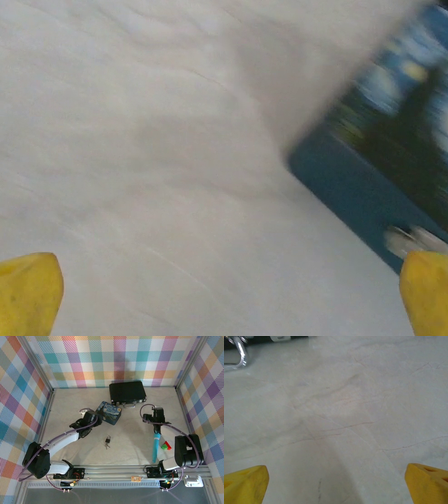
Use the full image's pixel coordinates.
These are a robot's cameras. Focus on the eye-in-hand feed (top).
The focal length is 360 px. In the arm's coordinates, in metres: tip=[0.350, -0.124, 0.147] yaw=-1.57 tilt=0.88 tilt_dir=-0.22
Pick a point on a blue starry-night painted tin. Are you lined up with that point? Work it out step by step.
Blue starry-night painted tin: at (433, 157)
Spot straight below the gripper: (174, 284)
Gap right in the picture ≈ 0.120 m
Gap up in the picture ≈ 0.059 m
Picture right, in the arm's axes = (cos(yaw), sin(yaw)) = (cos(-1.57), sin(-1.57)) = (0.001, -1.000)
Picture up, in the arm's axes = (-sin(yaw), cos(yaw)) = (1.000, 0.001)
Move = gap right × picture right + gap up × picture up = 0.120 × (0.001, -1.000) + 0.059 × (1.000, 0.001) = (0.059, -0.120) m
Goal = tip + move = (0.350, -0.124) + (0.059, -0.120) = (0.409, -0.244) m
Distance to move = √(0.059² + (-0.120)²) = 0.134 m
Lined up (within 0.02 m)? 0.134 ≥ 0.02, so no
